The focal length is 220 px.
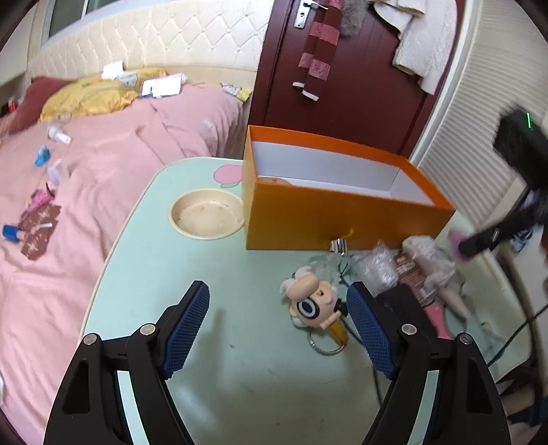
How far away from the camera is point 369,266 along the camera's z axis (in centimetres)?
16.5

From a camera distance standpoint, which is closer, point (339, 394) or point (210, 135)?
point (339, 394)

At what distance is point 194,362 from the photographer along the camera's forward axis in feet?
0.348

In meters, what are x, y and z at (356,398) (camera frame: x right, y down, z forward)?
(0.054, 0.115, 0.101)

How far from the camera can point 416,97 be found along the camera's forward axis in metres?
0.715

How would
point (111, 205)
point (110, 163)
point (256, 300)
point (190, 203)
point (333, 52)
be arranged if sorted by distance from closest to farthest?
point (256, 300)
point (190, 203)
point (111, 205)
point (110, 163)
point (333, 52)

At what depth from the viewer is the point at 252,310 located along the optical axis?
0.143 meters

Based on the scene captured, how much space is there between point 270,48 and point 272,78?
135 mm

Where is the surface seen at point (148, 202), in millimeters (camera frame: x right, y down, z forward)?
(-132, -21, 203)

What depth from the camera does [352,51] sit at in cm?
63.7

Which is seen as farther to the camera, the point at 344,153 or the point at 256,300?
the point at 344,153

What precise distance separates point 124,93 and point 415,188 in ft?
2.806

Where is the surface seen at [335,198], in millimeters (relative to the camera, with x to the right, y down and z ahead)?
(45, -17, 155)

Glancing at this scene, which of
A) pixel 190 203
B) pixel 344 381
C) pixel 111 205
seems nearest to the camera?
pixel 344 381

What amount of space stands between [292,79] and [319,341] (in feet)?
2.989

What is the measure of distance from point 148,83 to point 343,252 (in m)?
0.871

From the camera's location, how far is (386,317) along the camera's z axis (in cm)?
7.6

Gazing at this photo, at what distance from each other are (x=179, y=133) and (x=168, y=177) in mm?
243

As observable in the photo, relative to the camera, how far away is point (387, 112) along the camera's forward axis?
2.620ft

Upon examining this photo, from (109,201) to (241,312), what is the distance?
26.9 centimetres

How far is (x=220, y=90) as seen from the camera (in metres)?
0.669

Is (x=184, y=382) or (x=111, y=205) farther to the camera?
(x=111, y=205)

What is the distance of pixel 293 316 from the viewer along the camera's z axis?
136mm
